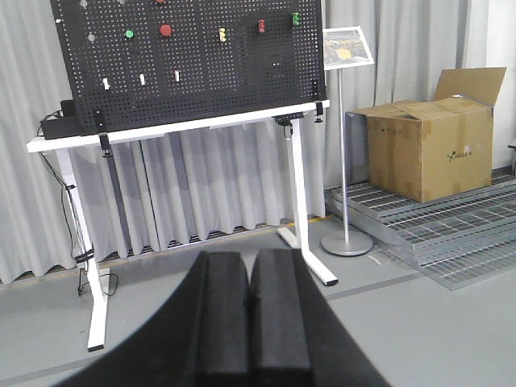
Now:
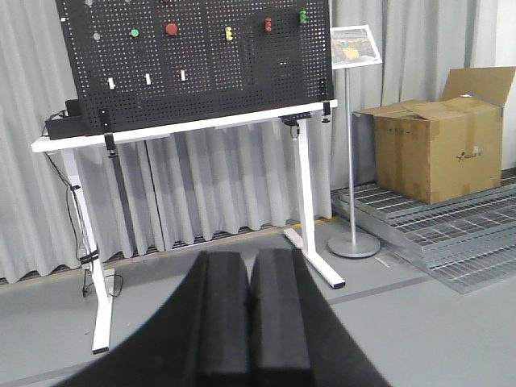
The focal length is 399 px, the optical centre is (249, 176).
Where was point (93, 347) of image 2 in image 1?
[89, 345]
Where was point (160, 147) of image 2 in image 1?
[155, 147]
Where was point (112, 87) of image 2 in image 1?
[107, 87]
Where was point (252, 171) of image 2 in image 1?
[247, 171]
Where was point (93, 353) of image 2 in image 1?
[88, 351]
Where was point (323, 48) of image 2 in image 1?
[316, 49]
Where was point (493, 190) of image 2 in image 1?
[484, 189]
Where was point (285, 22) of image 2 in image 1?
[277, 23]
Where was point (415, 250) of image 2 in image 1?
[407, 248]
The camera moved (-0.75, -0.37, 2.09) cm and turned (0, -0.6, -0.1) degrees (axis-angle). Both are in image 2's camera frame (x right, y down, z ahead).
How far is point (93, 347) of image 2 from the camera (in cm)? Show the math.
Match in image 1: (89, 345)
Lens distortion: small
Corrected for the turn = (89, 345) rotated by (0, 0.6, 0.1) degrees = (94, 344)
Parallax in y = 344 − 347 = -3 px, too small to triangulate
Depth ≈ 159.7 cm
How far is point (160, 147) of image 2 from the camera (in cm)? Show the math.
Match in image 1: (155, 147)
Lens distortion: small
Corrected for the turn = (155, 147) rotated by (0, 0.6, 0.1) degrees = (159, 147)
Parallax in x = 159 − 160 = -1 px, too small to triangulate
Depth ≈ 220.5 cm
